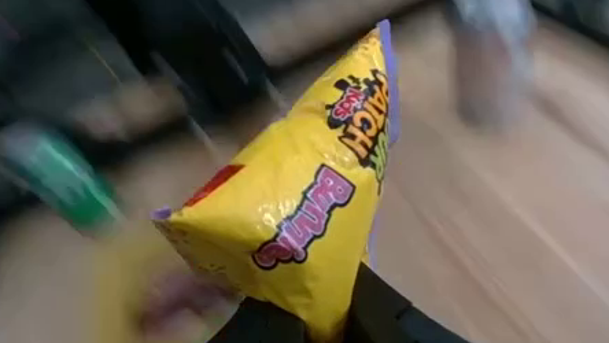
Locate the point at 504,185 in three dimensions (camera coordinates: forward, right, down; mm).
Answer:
(395, 173, 13)

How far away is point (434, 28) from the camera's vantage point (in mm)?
577

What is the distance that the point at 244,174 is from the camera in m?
0.080

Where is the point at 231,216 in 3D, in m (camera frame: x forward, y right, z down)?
(0.073, -0.012, 0.007)

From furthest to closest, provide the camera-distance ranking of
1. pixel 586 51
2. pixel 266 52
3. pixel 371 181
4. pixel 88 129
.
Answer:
pixel 266 52, pixel 88 129, pixel 586 51, pixel 371 181

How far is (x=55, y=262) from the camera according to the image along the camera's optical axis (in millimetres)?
488

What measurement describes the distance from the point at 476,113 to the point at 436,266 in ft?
0.537

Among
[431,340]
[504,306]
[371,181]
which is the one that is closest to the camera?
[431,340]

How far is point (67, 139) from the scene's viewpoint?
1.683ft

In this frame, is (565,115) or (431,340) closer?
(431,340)

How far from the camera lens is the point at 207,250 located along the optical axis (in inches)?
3.05

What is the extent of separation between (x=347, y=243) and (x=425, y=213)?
334mm

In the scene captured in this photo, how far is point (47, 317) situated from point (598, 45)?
634mm

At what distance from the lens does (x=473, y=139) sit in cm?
44.0

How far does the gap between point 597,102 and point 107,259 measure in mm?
507

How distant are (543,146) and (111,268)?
43.0 centimetres

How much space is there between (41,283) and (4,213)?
0.499ft

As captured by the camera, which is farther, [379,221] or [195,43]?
[195,43]

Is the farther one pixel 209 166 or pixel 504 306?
pixel 209 166

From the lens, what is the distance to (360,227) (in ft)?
0.277

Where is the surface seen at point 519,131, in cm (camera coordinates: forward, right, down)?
(43.1, 20.1, -3.8)

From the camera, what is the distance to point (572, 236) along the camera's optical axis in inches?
13.75

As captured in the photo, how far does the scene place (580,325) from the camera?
0.306 m
